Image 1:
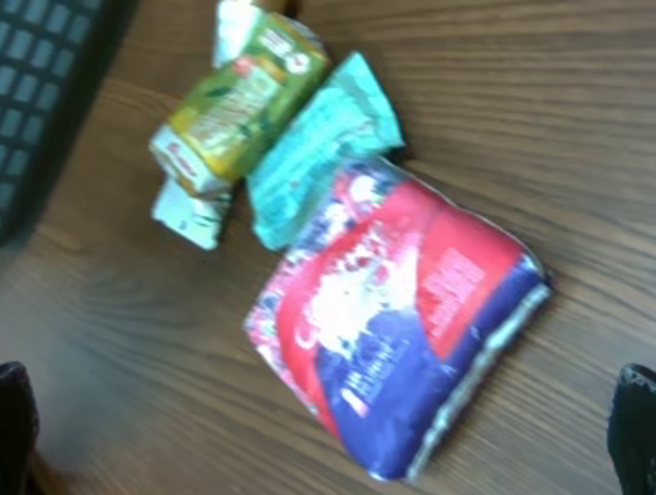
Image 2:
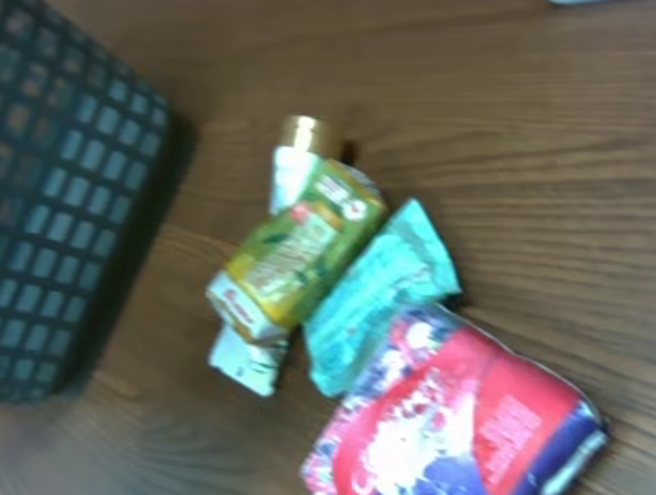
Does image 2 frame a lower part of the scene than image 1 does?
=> No
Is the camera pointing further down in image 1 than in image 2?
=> Yes
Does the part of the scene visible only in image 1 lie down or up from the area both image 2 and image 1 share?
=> Down
